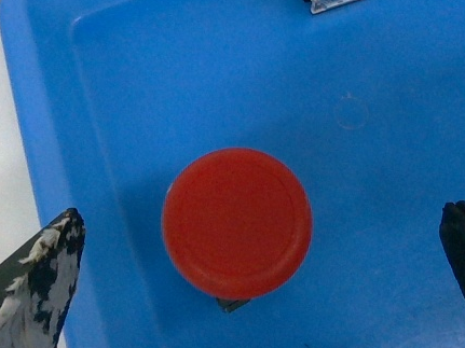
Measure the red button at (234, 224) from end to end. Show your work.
Real size ≈ 3.9 cm
Endpoints: (170, 257), (305, 189)
Size in pixels = √((305 − 170)² + (257 − 189)²) = 151 px
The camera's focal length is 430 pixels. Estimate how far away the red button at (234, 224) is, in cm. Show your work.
Depth = focal length × real size / size in pixels = 430 × 3.9 / 151 = 11.1 cm
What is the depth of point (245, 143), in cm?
19.9
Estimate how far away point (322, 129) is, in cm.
19.9
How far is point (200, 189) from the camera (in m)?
0.114
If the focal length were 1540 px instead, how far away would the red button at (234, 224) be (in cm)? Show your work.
Depth = focal length × real size / size in pixels = 1540 × 3.9 / 151 = 39.8 cm
